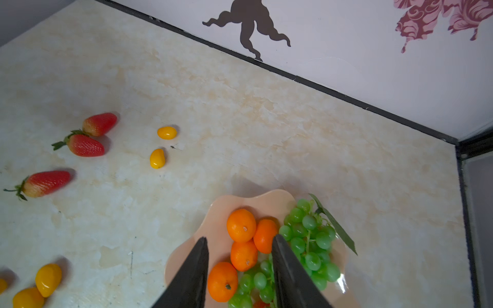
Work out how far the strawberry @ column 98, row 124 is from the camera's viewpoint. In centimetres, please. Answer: approximately 33.8 centimetres
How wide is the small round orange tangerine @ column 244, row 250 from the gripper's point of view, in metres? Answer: approximately 0.040 metres
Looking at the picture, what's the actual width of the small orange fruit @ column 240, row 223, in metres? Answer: approximately 0.043 metres
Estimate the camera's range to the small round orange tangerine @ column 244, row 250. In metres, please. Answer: approximately 0.253 metres
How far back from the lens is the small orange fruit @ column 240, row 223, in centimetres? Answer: approximately 24.8 centimetres
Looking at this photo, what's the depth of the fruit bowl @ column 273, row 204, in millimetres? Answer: approximately 270 millimetres
